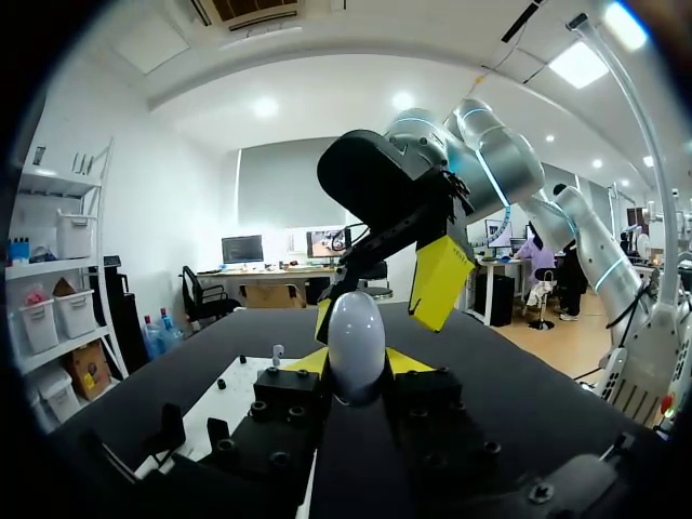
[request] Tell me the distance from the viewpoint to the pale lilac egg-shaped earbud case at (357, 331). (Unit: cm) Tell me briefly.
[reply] 9.6 cm or so.
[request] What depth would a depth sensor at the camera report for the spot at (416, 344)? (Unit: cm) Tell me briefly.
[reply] It's about 39.3 cm away.
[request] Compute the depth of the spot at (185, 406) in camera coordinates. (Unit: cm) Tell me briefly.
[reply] The spot at (185, 406) sits about 18.3 cm away.
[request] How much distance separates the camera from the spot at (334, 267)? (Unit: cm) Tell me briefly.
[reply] Estimated at 243.1 cm.
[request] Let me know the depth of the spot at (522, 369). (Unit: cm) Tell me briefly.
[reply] Roughly 24.0 cm.
